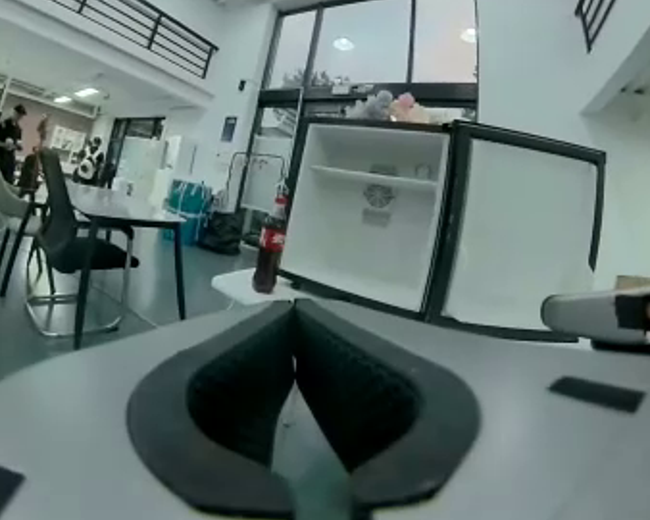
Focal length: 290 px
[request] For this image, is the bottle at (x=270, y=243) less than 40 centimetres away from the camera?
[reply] No.
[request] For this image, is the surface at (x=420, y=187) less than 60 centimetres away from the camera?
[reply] No.
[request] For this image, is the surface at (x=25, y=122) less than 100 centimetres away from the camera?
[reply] No.
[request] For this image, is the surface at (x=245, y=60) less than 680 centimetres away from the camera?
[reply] Yes.
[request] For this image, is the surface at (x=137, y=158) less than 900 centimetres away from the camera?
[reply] Yes.
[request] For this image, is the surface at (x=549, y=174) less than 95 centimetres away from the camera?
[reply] Yes.
